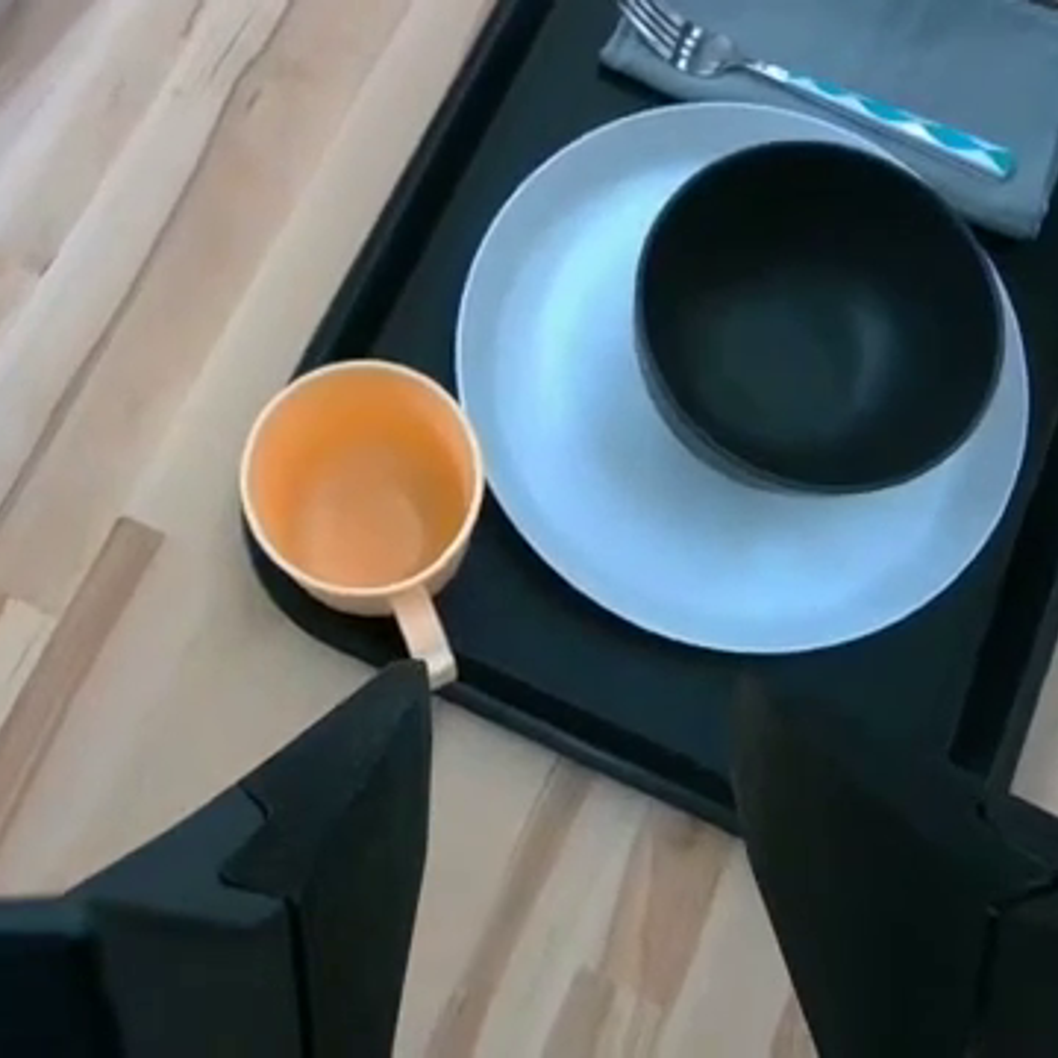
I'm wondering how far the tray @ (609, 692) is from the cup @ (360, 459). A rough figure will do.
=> 15 cm
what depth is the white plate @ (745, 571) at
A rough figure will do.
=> 43 cm
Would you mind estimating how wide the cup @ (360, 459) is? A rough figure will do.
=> 9 cm
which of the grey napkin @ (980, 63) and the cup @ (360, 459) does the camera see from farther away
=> The grey napkin
